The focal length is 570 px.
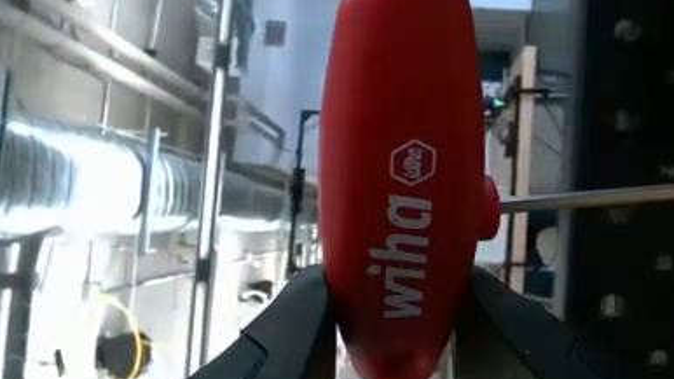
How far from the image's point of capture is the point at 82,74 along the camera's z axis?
11.357ft

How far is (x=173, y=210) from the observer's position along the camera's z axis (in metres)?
3.660

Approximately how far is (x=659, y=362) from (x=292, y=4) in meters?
4.819

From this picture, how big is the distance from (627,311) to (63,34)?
144.58 inches

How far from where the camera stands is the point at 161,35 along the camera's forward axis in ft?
13.202

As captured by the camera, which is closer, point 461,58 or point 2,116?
point 461,58

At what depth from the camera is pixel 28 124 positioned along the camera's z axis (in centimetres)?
252.4

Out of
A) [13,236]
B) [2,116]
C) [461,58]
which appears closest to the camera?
[461,58]

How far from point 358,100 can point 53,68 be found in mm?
3605

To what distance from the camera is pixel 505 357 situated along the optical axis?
7.4 cm

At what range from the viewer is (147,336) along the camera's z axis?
3.630 metres

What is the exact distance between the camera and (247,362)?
0.223 feet

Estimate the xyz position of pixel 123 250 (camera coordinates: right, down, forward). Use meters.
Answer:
(-1.337, 0.382, 3.533)

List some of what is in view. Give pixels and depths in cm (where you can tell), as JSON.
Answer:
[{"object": "thin metal shaft", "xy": [650, 192]}, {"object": "red handle", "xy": [386, 332], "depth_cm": 9.9}]

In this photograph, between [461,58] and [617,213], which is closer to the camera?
[461,58]

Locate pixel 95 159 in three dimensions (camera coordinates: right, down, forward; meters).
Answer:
(-1.255, -0.154, 2.935)

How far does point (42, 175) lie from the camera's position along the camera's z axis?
8.431 ft

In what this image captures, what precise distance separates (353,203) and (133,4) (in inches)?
163.55
